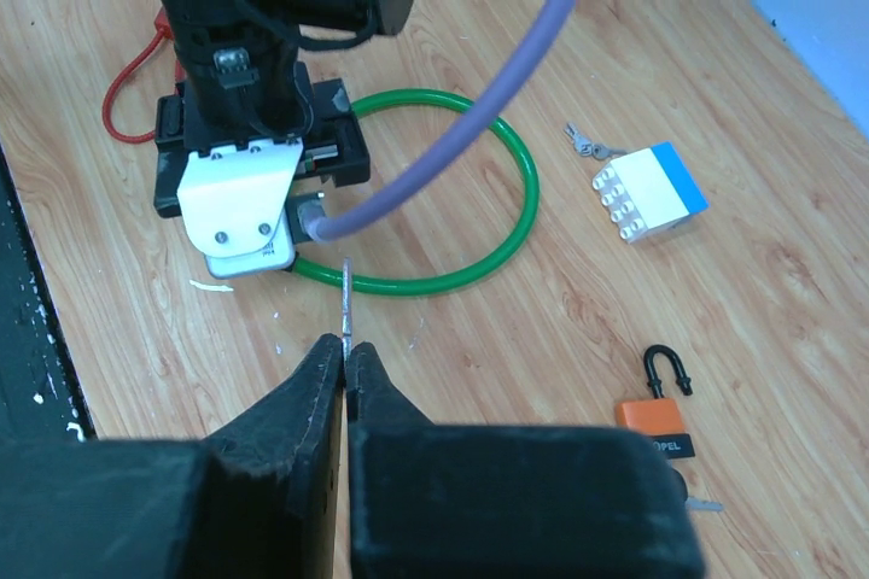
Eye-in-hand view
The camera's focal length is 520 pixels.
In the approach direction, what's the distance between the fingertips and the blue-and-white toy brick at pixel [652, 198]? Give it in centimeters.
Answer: Approx. 23.3 centimeters.
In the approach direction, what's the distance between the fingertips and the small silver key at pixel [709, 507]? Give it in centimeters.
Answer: Approx. 3.3 centimeters.
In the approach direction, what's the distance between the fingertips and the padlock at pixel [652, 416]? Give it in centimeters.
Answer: Approx. 8.2 centimeters.
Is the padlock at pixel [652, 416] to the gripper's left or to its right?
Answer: Right.
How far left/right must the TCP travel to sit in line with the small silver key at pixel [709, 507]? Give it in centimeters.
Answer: Right by 25.0 centimeters.
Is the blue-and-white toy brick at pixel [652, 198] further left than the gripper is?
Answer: Nope.
